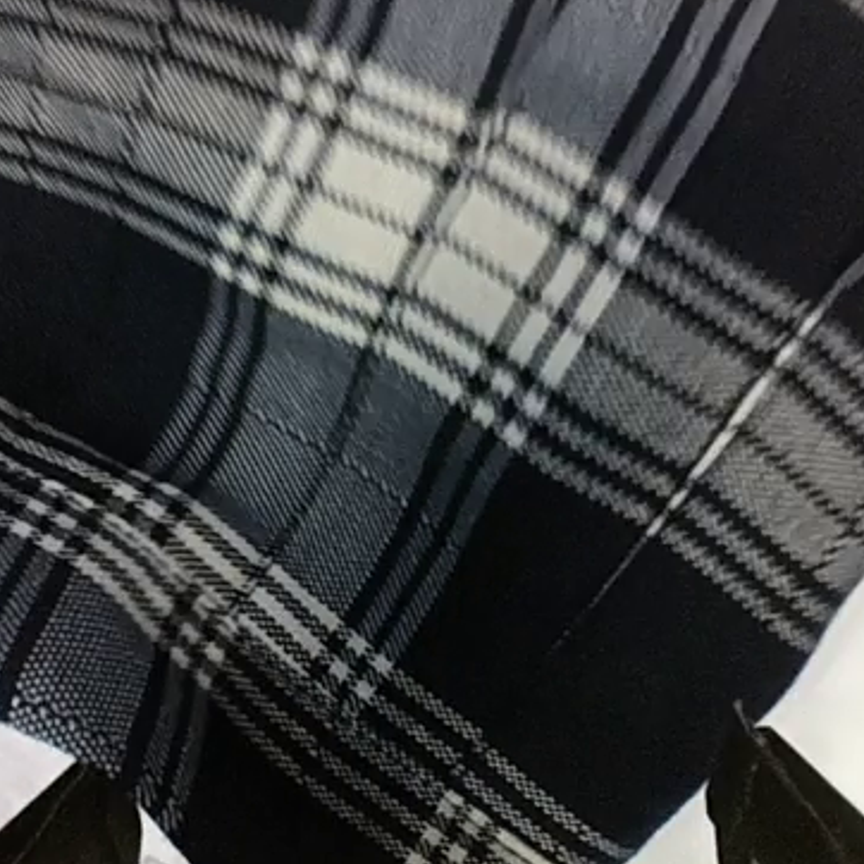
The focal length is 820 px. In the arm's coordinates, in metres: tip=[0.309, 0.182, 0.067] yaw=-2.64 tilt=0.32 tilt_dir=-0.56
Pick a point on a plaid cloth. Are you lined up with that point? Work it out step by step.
Plaid cloth: pixel (373, 299)
Going straight down, the gripper lands at: (445, 642)
Offset right in the picture ≈ -0.011 m
Offset up in the picture ≈ 0.059 m
Picture right, in the arm's axes = (cos(yaw), sin(yaw)) = (cos(-2.64), sin(-2.64)) = (-0.877, -0.481)
Picture up, in the arm's axes = (-sin(yaw), cos(yaw)) = (0.481, -0.877)
Move = offset right · picture right + offset up · picture up = -0.011 · (-0.877, -0.481) + 0.059 · (0.481, -0.877) = (0.038, -0.046) m
Goal = tip + move = (0.309, 0.182) + (0.038, -0.046) = (0.347, 0.136) m
Length of the move = √(0.038² + (-0.046)²) = 0.060 m
Lined up (within 0.02 m)? 0.060 ≥ 0.02, so no
